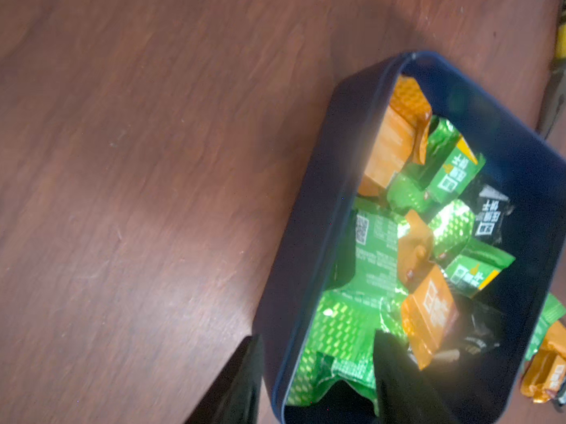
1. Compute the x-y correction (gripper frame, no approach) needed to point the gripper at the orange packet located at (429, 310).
6.8 centimetres right; 5.4 centimetres down
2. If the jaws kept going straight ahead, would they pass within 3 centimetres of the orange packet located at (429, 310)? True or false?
false
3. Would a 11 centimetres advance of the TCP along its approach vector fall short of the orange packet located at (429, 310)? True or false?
false
